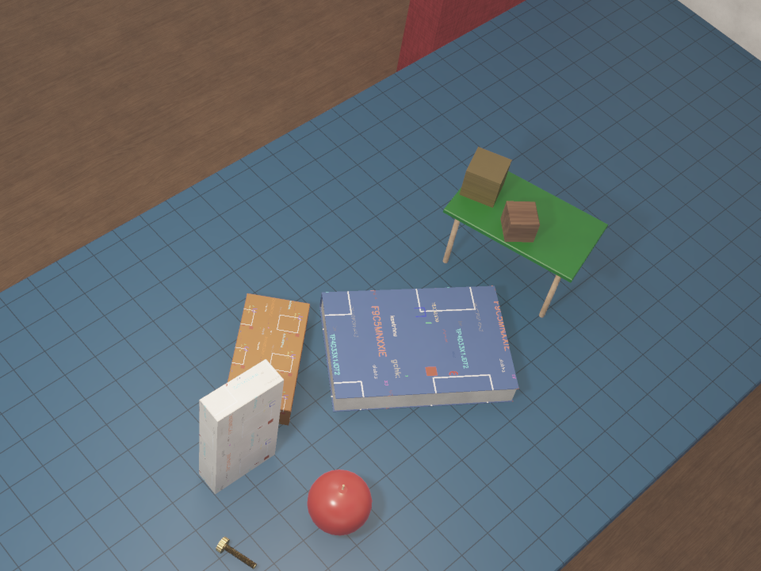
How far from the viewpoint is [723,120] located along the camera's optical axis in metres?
1.892

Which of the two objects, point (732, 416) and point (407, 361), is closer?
point (407, 361)

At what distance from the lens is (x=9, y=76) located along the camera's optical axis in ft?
8.640

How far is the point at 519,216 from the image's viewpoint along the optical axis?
4.931ft

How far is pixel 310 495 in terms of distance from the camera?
52.94 inches

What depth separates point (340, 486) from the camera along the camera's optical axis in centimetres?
133.2

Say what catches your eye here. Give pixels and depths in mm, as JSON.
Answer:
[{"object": "bolt", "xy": [233, 552], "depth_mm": 1330}, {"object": "box", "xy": [239, 425], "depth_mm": 1284}]

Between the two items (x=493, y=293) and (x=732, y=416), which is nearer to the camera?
(x=493, y=293)

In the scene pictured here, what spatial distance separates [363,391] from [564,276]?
308 millimetres

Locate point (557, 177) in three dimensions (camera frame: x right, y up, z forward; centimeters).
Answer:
(27.6, 16.8, 176.6)

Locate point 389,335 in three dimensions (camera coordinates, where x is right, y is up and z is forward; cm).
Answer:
(1.2, -6.6, 151.0)

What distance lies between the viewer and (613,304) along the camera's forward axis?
163.4 cm

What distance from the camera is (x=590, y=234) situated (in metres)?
1.554

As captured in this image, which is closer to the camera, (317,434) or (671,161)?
(317,434)

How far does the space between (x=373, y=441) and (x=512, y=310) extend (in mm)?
296

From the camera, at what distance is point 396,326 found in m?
1.520

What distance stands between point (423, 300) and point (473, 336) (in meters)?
0.085

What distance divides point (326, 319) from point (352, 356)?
65 mm
